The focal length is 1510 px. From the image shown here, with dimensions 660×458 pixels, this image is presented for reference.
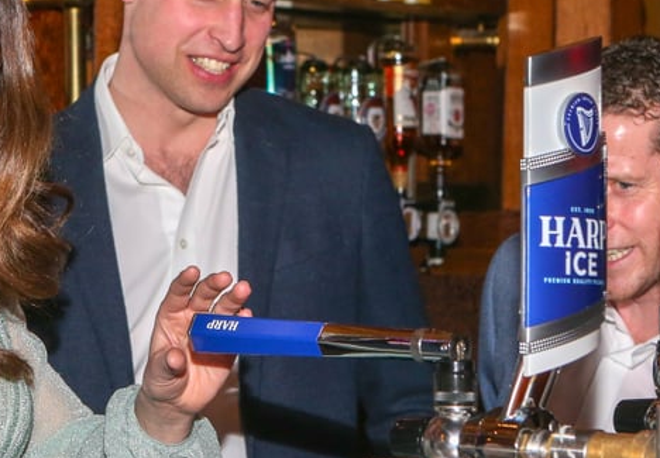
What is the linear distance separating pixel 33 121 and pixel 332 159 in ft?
2.77

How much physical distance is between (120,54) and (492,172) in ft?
4.47

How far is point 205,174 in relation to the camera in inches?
102

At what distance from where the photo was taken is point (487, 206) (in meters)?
3.73

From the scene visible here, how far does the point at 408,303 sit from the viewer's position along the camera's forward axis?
264 centimetres

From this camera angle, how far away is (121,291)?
7.94ft

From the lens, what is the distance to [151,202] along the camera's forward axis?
2.56m

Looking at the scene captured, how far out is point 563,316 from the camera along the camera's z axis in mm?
1035

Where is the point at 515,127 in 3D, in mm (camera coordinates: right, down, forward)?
(421, -230, 3478)

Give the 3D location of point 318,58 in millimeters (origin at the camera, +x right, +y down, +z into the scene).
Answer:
(-29, -402, 3576)

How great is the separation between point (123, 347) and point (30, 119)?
23.1 inches

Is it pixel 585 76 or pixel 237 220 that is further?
pixel 237 220

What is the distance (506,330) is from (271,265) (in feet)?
1.35

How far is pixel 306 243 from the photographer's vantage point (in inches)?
101

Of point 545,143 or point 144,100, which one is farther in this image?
point 144,100

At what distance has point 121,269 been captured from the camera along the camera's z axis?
8.24 feet

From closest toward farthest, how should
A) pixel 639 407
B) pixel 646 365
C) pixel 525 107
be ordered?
pixel 525 107 → pixel 639 407 → pixel 646 365

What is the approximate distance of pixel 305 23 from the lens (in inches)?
140

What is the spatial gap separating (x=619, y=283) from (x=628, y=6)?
148 centimetres

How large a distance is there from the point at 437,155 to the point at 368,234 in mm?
962

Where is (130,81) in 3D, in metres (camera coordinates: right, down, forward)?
(-0.35, -0.26, 2.60)

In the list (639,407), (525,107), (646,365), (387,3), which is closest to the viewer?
(525,107)

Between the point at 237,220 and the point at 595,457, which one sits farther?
the point at 237,220
